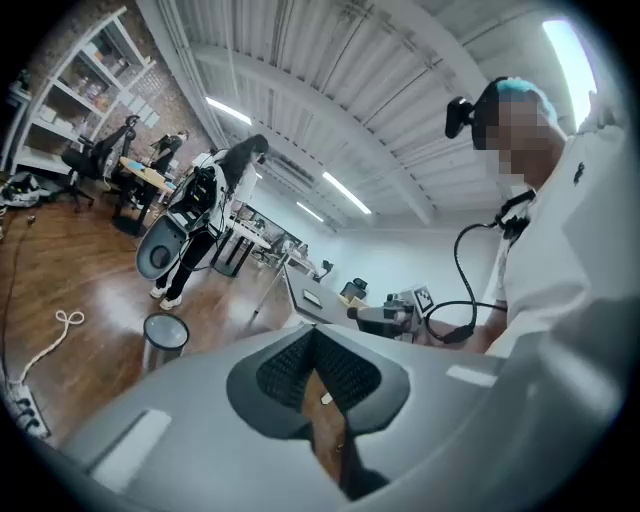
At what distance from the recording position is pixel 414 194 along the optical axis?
215.0 centimetres

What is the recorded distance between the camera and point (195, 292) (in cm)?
116.6

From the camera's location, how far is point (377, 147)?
1850 millimetres
